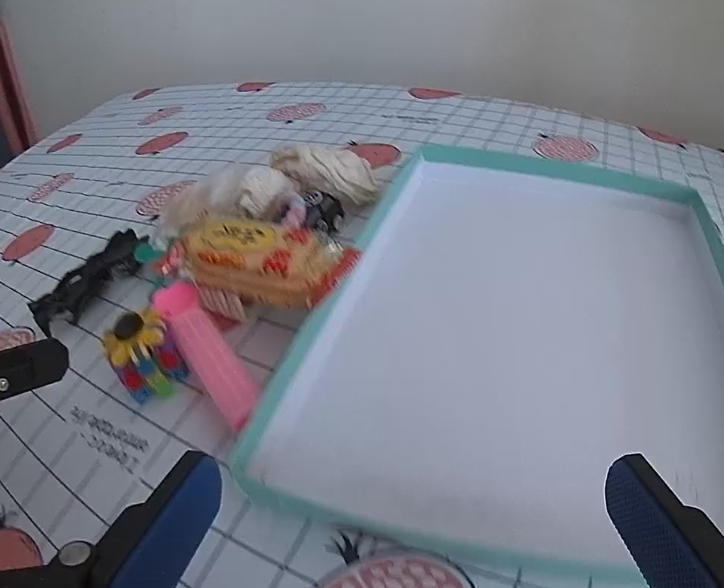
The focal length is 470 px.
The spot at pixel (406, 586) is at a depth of 149 mm.
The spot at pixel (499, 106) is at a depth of 506 mm.
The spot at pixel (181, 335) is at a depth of 229 mm.
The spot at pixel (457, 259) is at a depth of 287 mm.
